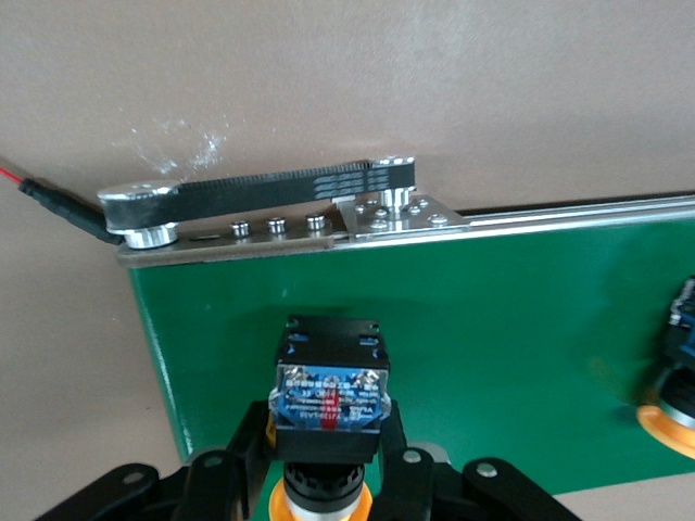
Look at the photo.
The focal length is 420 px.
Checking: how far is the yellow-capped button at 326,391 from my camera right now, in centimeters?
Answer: 12.4 cm
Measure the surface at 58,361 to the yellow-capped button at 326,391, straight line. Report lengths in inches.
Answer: 7.7 in
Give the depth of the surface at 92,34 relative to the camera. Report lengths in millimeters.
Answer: 184 mm
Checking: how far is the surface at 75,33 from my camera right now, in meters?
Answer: 0.183 m
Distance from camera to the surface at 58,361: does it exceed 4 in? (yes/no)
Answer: yes
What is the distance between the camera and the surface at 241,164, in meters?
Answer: 0.212 m
